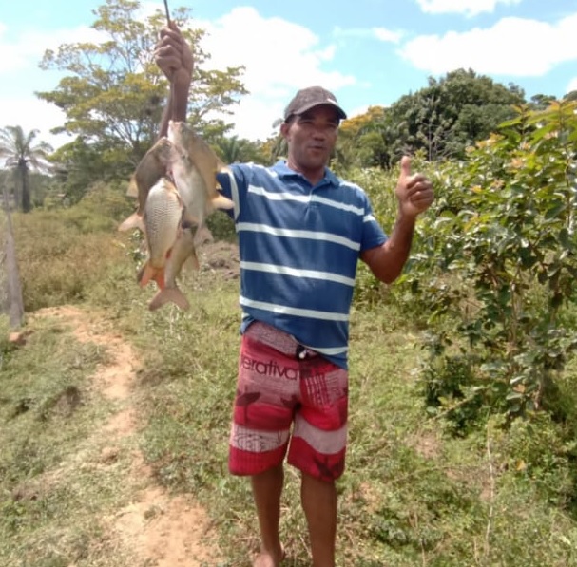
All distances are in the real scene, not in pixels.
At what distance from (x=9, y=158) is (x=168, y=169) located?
27.2 m

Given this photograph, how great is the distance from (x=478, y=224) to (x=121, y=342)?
444cm

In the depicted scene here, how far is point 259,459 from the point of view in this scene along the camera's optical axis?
1.95 metres

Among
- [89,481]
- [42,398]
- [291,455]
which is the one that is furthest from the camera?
[42,398]

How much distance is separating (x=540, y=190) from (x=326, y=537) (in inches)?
75.6

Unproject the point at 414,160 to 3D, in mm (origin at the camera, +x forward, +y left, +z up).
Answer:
(6891, -1617, 1568)

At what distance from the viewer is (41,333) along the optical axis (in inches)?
264

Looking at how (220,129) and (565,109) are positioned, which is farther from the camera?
(220,129)

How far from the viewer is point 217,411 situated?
3.59 meters

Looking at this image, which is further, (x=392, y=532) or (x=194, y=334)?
(x=194, y=334)

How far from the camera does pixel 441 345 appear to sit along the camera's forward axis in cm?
372

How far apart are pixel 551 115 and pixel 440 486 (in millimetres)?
1811

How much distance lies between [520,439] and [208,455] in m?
1.76

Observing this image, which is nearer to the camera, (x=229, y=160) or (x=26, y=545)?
(x=26, y=545)

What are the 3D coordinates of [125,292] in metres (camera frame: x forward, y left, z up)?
(7.95, 2.40, -0.13)

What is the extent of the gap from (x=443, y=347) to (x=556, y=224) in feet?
4.21

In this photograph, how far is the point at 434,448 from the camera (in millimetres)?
3193

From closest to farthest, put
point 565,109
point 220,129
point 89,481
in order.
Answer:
point 565,109
point 89,481
point 220,129

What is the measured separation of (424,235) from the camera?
3559mm

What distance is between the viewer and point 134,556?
2.52 meters

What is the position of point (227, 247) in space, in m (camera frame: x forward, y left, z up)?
(11.59, 1.31, 0.78)

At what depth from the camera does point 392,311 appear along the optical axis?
18.6 feet

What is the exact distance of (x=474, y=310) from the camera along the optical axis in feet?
15.5
